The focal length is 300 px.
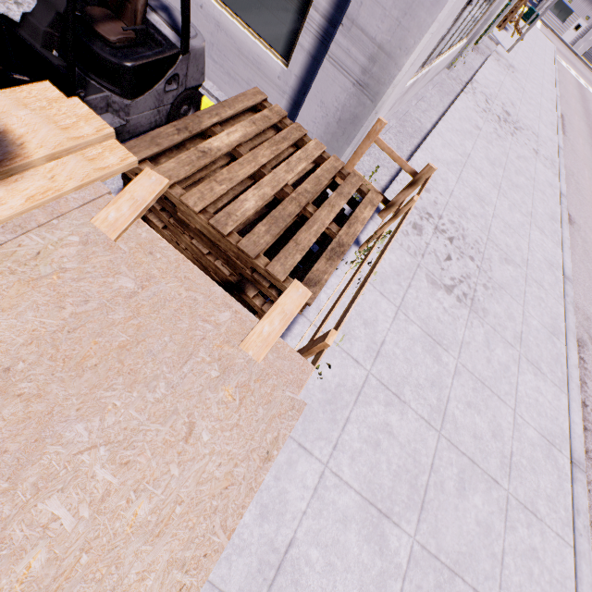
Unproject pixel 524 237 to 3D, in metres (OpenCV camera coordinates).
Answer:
(5.96, -1.53, 7.71)

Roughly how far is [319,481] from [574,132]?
25606mm

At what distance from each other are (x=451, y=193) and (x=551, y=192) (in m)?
6.24

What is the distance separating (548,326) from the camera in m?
6.27

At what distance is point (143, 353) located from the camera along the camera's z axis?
131 centimetres

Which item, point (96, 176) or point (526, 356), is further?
point (526, 356)

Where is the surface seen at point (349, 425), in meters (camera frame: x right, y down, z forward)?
(0.61, 1.48, 3.40)

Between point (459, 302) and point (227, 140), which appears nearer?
point (227, 140)

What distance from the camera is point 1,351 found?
1107 millimetres

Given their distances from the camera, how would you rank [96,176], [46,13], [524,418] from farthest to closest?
[524,418], [46,13], [96,176]

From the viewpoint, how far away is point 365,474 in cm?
324

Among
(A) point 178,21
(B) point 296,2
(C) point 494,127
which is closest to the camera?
(A) point 178,21

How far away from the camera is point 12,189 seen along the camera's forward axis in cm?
139

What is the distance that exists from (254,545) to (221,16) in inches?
257

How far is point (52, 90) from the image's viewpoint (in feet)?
5.58

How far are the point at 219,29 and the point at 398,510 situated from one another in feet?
22.5

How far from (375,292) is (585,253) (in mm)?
10176

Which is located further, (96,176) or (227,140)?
(227,140)

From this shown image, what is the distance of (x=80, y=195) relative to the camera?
154 cm

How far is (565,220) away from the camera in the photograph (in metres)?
9.56

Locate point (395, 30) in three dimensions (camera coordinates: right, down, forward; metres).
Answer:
(1.11, -2.95, 3.30)

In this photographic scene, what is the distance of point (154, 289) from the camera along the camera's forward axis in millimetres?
1443

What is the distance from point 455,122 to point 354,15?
748 cm
